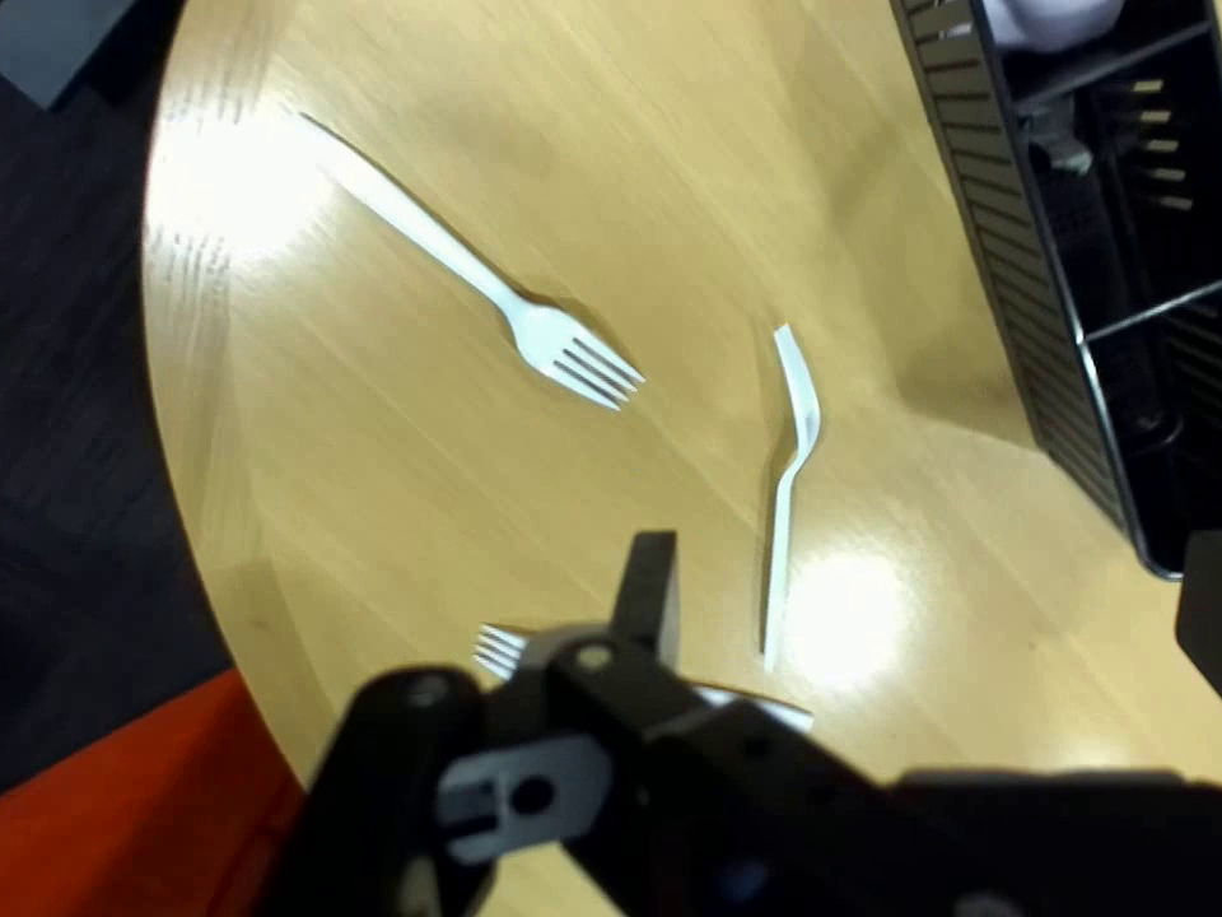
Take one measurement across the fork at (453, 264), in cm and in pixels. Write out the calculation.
True size ≈ 14.7 cm
Opposite edges: (315, 158), (627, 399)
Apparent size = sqrt((627 - 315)^2 + (399 - 158)^2) = 394 px
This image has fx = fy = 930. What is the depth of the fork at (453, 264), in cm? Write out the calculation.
Depth = focal length * true size / apparent size = 930 * 14.7 / 394 = 34.7 cm
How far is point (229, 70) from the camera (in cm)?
33.9
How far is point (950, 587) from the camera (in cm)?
44.3
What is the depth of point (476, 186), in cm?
36.1
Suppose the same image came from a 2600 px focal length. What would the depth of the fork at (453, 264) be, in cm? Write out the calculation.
Depth = focal length * true size / apparent size = 2600 * 14.7 / 394 = 97.0 cm
